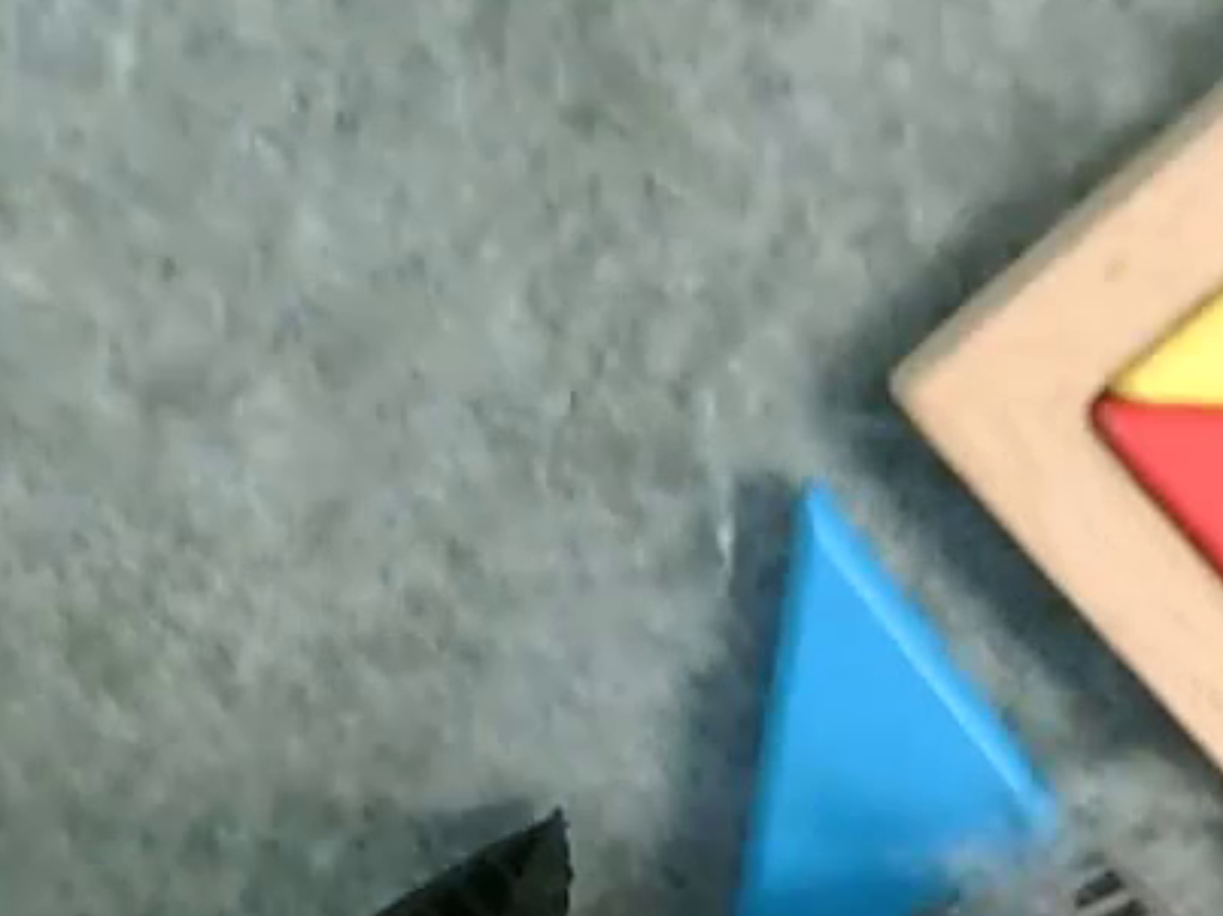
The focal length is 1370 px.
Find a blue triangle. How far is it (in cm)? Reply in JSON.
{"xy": [893, 768], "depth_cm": 11.0}
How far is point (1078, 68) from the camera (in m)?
0.097
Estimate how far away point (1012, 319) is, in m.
0.096
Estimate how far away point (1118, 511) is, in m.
0.100
